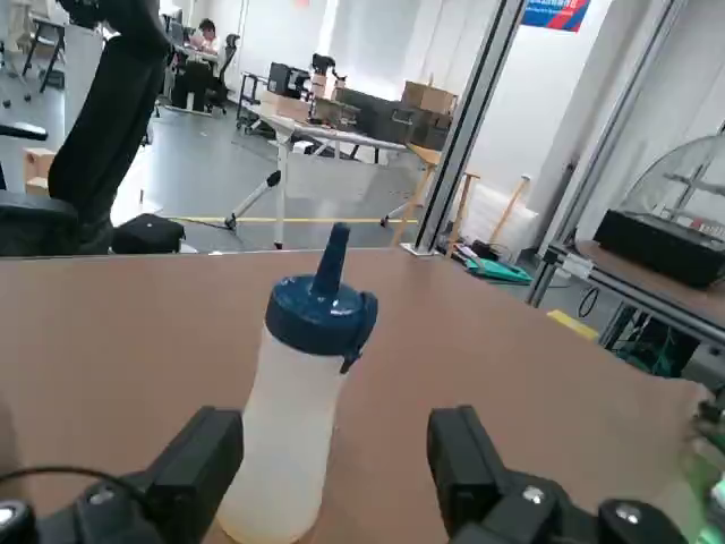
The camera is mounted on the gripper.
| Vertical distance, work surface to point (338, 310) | 0.16 metres |
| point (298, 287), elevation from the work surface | 0.16 metres |
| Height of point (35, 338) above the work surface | 0.00 metres |
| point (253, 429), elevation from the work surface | 0.08 metres |
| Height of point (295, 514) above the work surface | 0.02 metres |
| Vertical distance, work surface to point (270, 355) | 0.13 metres |
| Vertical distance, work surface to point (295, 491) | 0.04 metres |
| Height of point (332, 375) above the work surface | 0.13 metres |
